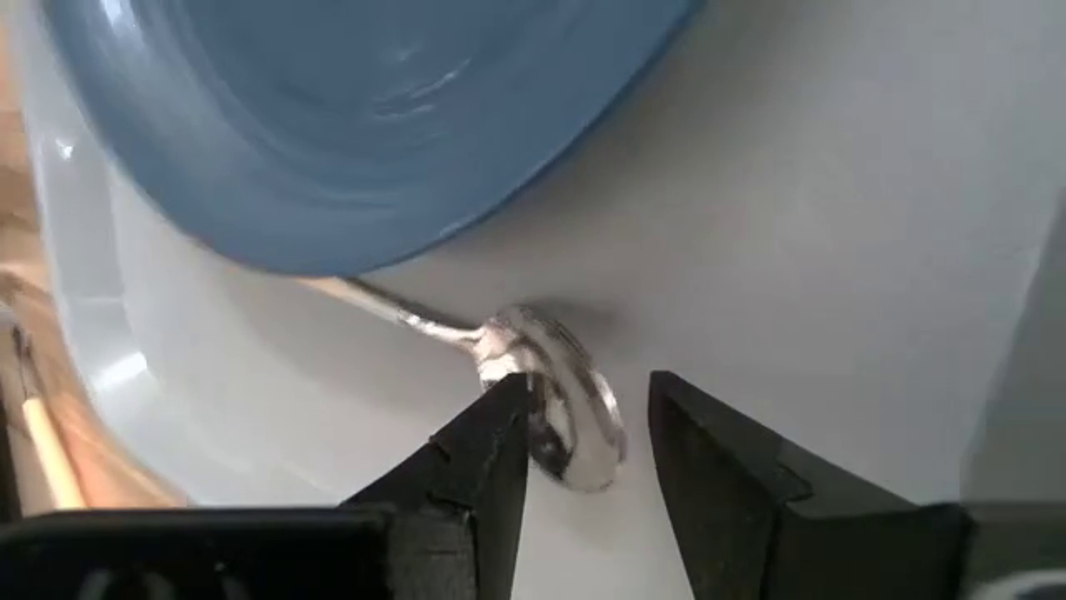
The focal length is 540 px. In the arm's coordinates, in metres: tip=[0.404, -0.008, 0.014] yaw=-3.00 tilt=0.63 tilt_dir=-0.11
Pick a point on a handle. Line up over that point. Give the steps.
Handle: pixel (350, 290)
Where the gripper would land: (636, 366)
Gap right in the picture: about -0.092 m
Gap up in the picture: about 0.008 m
Picture right, in the arm's axes = (cos(yaw), sin(yaw)) = (cos(-3.00), sin(-3.00)) = (-0.990, -0.141)
Picture up, in the arm's axes = (-sin(yaw), cos(yaw)) = (0.141, -0.990)
Move = gap right * picture right + gap up * picture up = -0.092 * (-0.990, -0.141) + 0.008 * (0.141, -0.990) = (0.092, 0.005) m
New position = tip + move = (0.404, -0.008) + (0.092, 0.005) = (0.496, -0.003) m
Distance to move = sqrt(0.092^2 + 0.005^2) = 0.092 m
Already lined up (within 0.02 m)? 0.092 >= 0.02, so no
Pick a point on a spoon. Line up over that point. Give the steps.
Spoon: pixel (520, 342)
Where the gripper would land: (636, 366)
Gap right in the picture: about -0.027 m
Gap up in the picture: about 0.003 m
Picture right, in the arm's axes = (cos(yaw), sin(yaw)) = (cos(-3.00), sin(-3.00)) = (-0.990, -0.141)
Picture up, in the arm's axes = (-sin(yaw), cos(yaw)) = (0.141, -0.990)
Move = gap right * picture right + gap up * picture up = -0.027 * (-0.990, -0.141) + 0.003 * (0.141, -0.990) = (0.027, 0.001) m
New position = tip + move = (0.404, -0.008) + (0.027, 0.001) = (0.431, -0.007) m
Distance to move = sqrt(0.027^2 + 0.001^2) = 0.027 m
Already lined up (within 0.02 m)? 0.027 >= 0.02, so no
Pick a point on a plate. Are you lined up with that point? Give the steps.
Plate: pixel (327, 130)
Where the gripper would land: (636, 366)
Gap right in the picture: about -0.090 m
Gap up in the picture: about 0.055 m
Picture right, in the arm's axes = (cos(yaw), sin(yaw)) = (cos(-3.00), sin(-3.00)) = (-0.990, -0.141)
Picture up, in the arm's axes = (-sin(yaw), cos(yaw)) = (0.141, -0.990)
Move = gap right * picture right + gap up * picture up = -0.090 * (-0.990, -0.141) + 0.055 * (0.141, -0.990) = (0.097, -0.042) m
New position = tip + move = (0.404, -0.008) + (0.097, -0.042) = (0.501, -0.050) m
Distance to move = sqrt(0.097^2 + (-0.042)^2) = 0.106 m
Lined up (within 0.02 m)? 0.106 >= 0.02, so no
